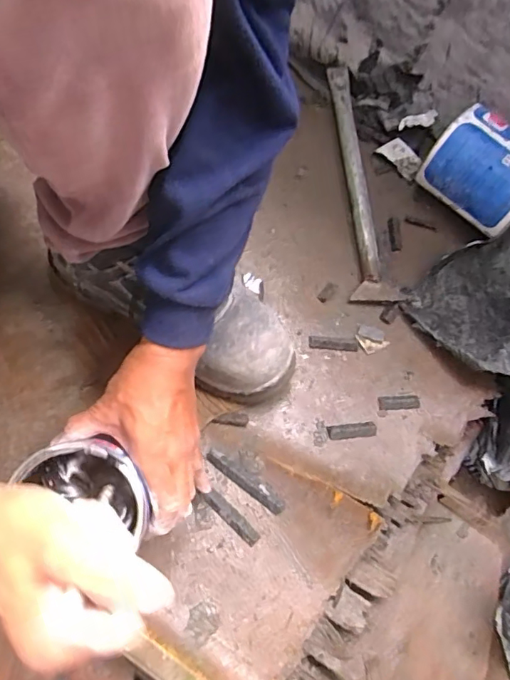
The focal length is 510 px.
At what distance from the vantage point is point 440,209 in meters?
0.66

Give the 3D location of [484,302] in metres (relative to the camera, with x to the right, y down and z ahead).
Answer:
(0.262, -0.041, 0.599)

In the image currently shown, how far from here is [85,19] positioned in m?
0.18

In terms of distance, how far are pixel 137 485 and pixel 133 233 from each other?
0.657 feet

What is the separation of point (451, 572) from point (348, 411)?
189 millimetres

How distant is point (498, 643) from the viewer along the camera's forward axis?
49.0 cm

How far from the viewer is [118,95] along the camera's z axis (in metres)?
0.23

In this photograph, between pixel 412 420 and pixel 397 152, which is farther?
pixel 397 152

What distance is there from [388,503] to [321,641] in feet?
0.48

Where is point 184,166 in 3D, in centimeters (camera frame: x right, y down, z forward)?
(-4.4, -10.9, 32.4)

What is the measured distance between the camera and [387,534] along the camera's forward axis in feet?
1.70

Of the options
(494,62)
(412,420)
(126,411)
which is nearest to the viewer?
(126,411)

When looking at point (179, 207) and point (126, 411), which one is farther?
point (126, 411)

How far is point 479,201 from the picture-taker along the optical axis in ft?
1.98

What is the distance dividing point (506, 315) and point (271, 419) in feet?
0.95

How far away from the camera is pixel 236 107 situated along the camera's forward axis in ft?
0.99

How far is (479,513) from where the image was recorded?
55.8 cm

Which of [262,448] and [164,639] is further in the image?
[262,448]

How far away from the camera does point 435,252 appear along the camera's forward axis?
25.33 inches

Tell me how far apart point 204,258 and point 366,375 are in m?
0.28

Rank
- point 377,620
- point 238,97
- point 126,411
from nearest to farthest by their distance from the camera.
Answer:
point 238,97 < point 126,411 < point 377,620

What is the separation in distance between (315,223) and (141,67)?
0.47 metres

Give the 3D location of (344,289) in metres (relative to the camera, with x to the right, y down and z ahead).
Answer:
(0.106, -0.059, 0.619)
